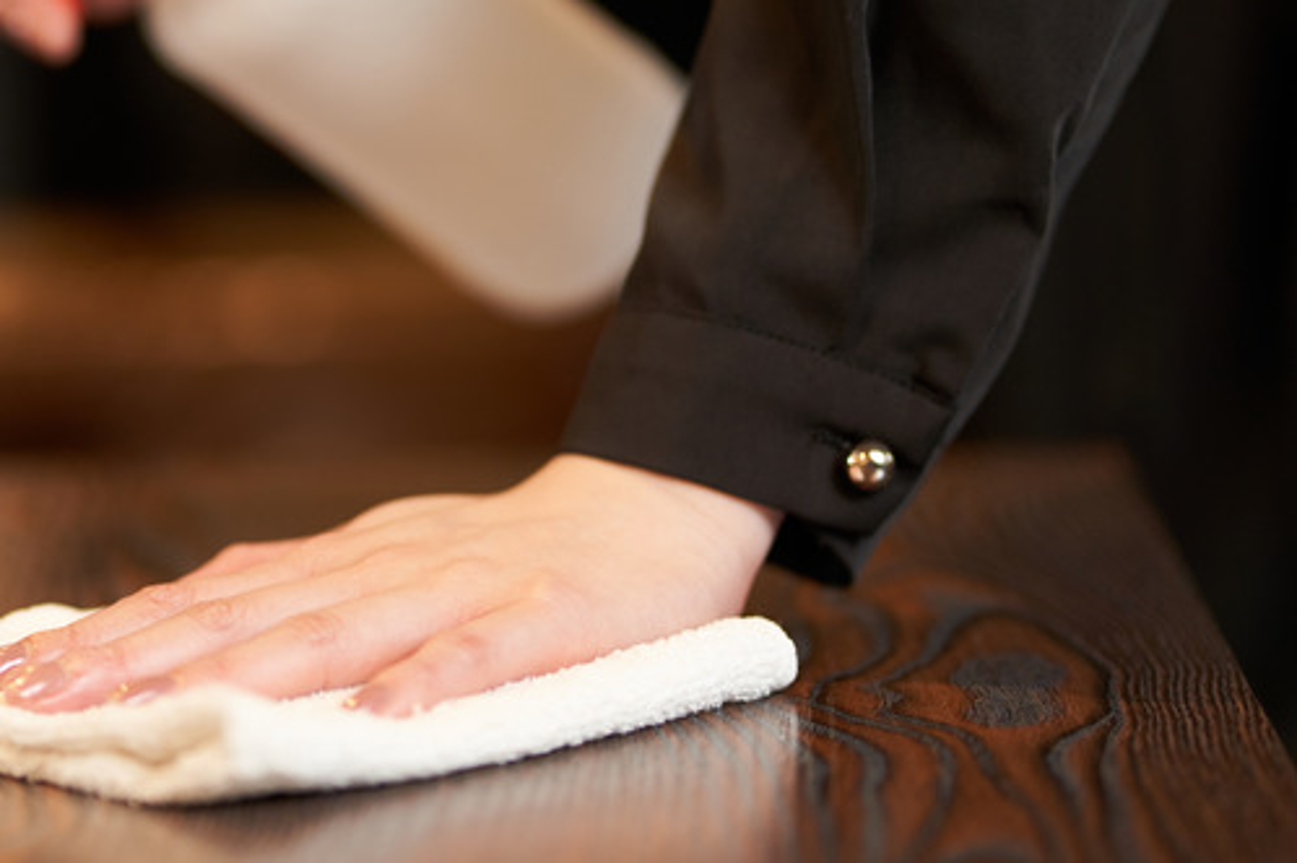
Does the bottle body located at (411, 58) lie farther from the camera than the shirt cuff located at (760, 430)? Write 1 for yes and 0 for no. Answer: 1
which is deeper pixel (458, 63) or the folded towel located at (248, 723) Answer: Pixel (458, 63) is more distant.
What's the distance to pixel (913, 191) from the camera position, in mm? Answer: Pixel (913, 191) sits about 630 millimeters away.
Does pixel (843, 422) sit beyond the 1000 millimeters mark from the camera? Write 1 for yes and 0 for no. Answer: 0
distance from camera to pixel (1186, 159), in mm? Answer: 1075 millimeters.
